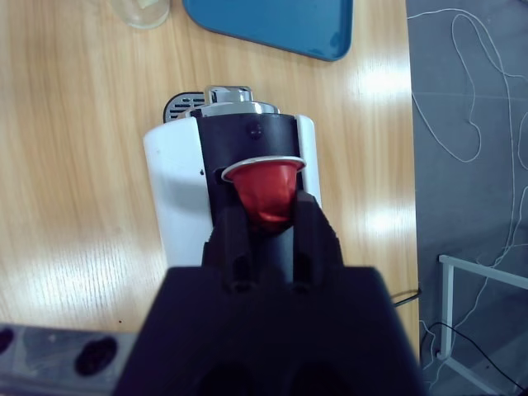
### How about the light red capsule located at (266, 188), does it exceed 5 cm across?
No.

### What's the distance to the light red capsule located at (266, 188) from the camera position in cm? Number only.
10.1

